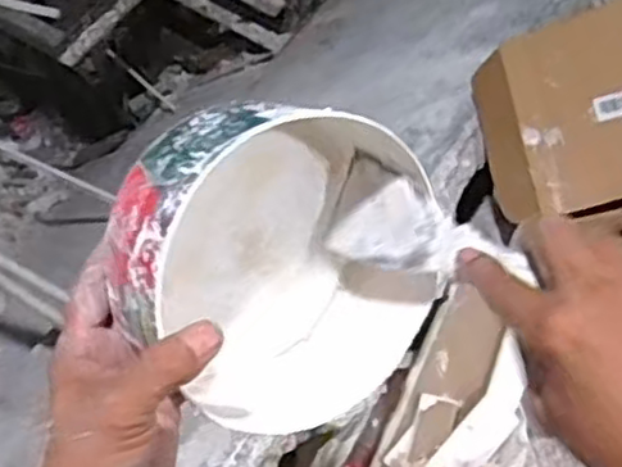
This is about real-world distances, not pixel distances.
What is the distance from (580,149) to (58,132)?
1.979 m

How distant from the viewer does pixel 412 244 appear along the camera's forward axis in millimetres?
485

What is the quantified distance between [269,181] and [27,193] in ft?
6.955

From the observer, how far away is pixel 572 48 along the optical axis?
106.3cm

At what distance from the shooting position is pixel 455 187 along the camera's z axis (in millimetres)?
1134

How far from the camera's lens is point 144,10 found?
2364mm

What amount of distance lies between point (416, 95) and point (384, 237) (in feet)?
2.836

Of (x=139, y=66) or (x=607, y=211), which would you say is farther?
(x=139, y=66)

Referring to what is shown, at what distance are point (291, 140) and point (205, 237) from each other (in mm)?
77

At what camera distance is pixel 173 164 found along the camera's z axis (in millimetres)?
439

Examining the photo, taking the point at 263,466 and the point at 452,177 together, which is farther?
the point at 452,177

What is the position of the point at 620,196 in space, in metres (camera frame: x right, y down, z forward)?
(0.369, -0.044, 1.026)

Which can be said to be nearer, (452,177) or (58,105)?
(452,177)

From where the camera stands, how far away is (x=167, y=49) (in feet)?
7.792

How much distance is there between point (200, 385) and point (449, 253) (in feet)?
0.556

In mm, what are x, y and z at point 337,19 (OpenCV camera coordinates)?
(57, -450, 1817)

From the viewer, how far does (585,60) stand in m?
1.058

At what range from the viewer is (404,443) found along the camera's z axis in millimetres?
1125

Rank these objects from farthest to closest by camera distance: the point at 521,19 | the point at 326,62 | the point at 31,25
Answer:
the point at 31,25, the point at 326,62, the point at 521,19

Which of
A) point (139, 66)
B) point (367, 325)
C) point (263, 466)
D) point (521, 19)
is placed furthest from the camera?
point (139, 66)

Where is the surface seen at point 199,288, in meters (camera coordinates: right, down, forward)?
(-0.065, 0.032, 0.500)

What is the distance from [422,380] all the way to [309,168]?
66.7 centimetres

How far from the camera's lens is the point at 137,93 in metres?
2.396
